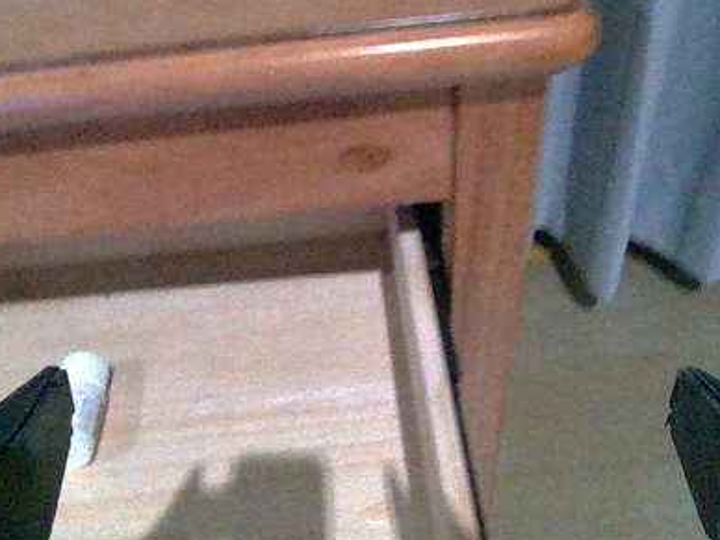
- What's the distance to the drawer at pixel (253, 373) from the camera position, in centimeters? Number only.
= 42.8
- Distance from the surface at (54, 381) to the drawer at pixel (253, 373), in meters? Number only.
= 0.338
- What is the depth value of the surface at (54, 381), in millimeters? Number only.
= 94
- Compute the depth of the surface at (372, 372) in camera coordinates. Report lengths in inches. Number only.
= 16.6
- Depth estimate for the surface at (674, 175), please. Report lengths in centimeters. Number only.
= 80.8
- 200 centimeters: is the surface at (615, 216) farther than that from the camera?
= no
